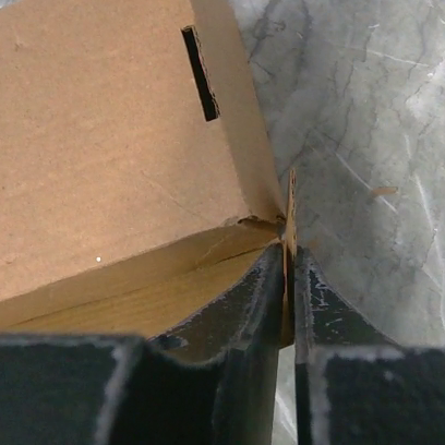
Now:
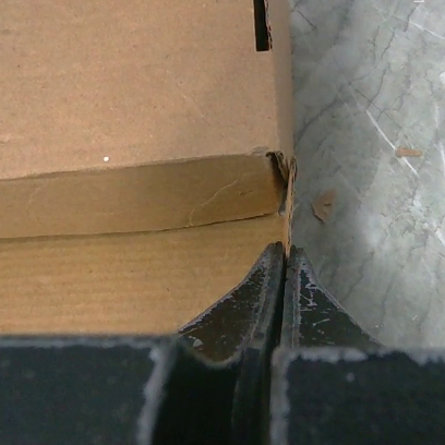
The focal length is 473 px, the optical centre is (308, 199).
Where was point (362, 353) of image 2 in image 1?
on the gripper
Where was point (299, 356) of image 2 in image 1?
on the gripper
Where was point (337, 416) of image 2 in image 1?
on the gripper
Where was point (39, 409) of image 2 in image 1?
on the gripper
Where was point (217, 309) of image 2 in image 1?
on the gripper
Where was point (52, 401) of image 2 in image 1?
on the gripper
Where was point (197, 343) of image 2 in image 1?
on the gripper
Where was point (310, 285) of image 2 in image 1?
on the gripper
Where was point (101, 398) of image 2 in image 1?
on the gripper
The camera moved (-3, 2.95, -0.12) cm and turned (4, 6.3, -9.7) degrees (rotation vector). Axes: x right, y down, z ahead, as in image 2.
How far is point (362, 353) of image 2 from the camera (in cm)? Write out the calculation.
Same point in image 1: it moves with the camera, so can't triangulate
Depth: about 3.4 cm
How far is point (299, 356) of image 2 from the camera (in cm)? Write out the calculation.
Same point in image 1: it moves with the camera, so can't triangulate
Depth: about 3.4 cm
